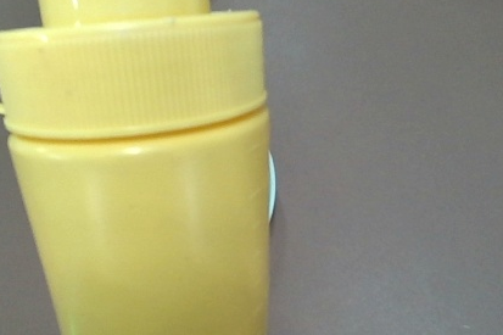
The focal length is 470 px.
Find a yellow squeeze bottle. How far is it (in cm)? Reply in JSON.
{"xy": [134, 95], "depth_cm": 7.3}
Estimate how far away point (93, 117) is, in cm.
7.4
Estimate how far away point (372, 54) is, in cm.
40.2
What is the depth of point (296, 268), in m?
0.347
